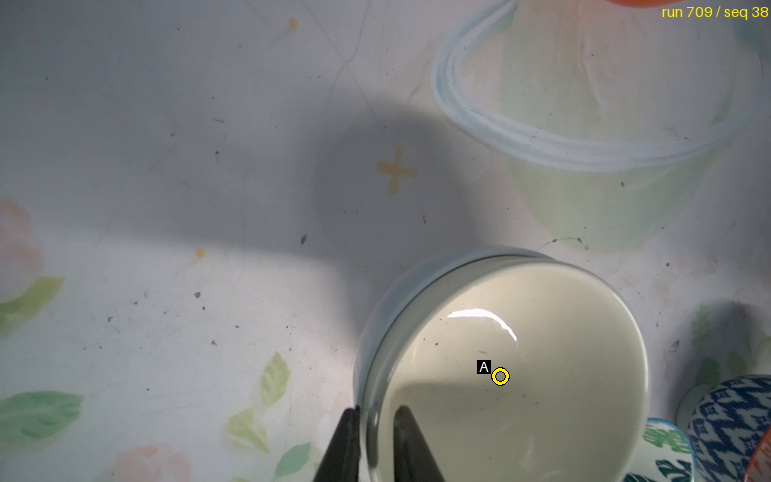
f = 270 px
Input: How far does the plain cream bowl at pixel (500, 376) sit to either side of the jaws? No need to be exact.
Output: Right by 65 mm
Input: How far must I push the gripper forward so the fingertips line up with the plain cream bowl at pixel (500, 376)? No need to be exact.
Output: Approximately 39 mm
